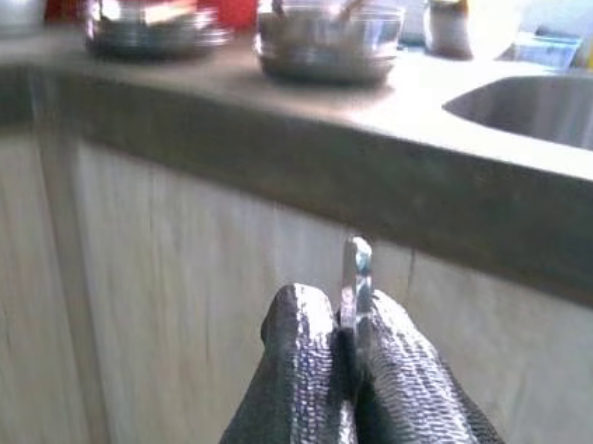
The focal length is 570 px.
The camera is separated from the point at <352, 66> by 22 inches.
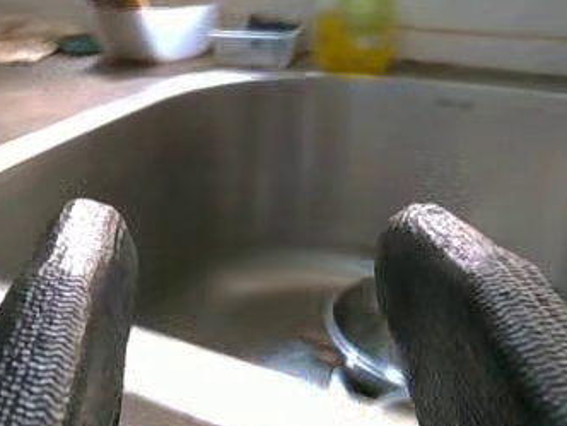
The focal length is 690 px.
The camera is separated from the pan at <366, 339> by 23 inches.
